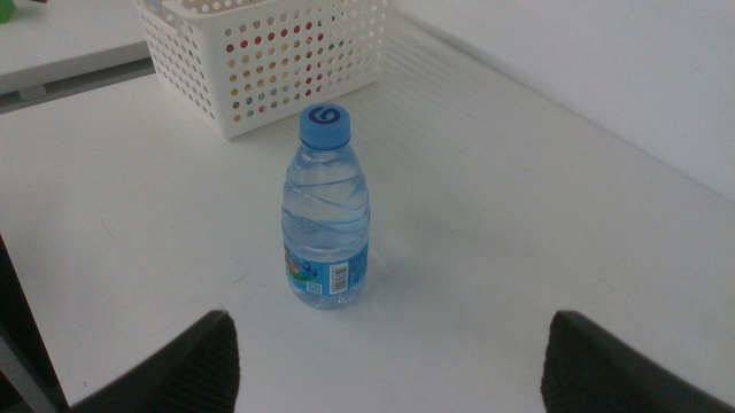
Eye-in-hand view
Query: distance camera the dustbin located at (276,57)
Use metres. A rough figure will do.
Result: 0.55 metres
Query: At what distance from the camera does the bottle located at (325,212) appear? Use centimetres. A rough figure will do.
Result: 33 centimetres
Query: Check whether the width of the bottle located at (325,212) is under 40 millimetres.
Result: no
